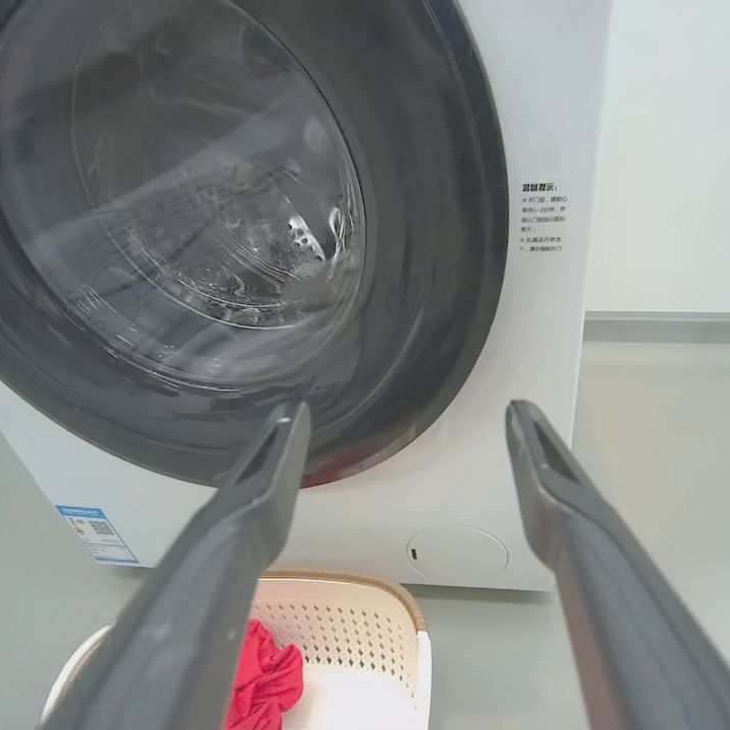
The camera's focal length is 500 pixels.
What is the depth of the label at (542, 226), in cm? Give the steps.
Real size: about 4.9 cm
Edge pixels: (542, 255), (544, 178)
Apparent size = sqrt((544 - 542)^2 + (255 - 178)^2) = 77 px
Depth = focal length * real size / apparent size = 500 * 4.9 / 77 = 31.8 cm
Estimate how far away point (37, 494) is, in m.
0.860
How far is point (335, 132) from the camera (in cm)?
31.2
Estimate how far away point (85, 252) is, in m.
0.422
